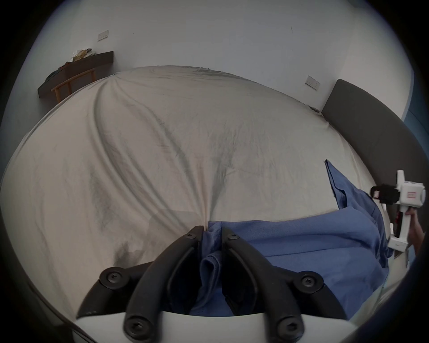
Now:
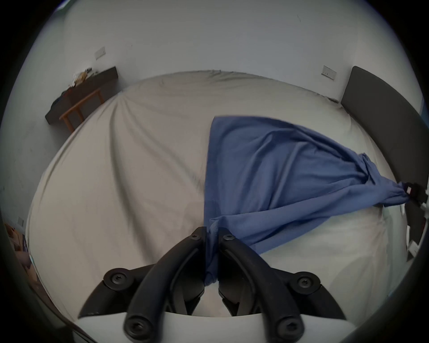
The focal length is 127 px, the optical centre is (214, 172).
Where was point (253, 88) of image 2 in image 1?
[235, 83]
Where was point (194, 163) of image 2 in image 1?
[163, 114]
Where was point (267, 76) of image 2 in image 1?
[252, 79]
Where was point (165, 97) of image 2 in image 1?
[152, 79]
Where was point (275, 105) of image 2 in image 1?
[252, 96]
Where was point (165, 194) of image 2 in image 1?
[129, 130]
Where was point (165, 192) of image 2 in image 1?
[129, 128]
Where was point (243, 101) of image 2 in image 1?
[222, 88]
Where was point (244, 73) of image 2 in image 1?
[231, 74]
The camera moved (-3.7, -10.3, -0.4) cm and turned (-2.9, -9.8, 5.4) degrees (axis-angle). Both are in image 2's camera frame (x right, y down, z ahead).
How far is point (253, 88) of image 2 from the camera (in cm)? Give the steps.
Match in image 1: (235, 83)
Lens distortion: too large to triangulate
Depth by eye ≈ 54.7 cm
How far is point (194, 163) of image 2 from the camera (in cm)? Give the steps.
Match in image 1: (163, 114)
Lens distortion: too large to triangulate
Depth by eye ≈ 23.9 cm
